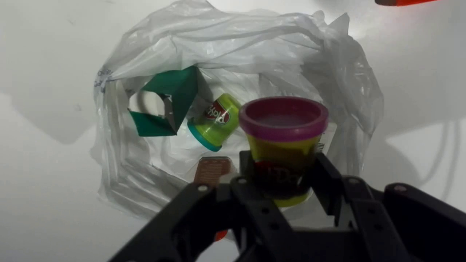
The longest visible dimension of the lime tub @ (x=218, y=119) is 6.4 centimeters.
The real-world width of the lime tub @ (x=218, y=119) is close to 4.0 centimeters.
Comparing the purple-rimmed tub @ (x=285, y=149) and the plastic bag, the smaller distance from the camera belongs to the purple-rimmed tub.
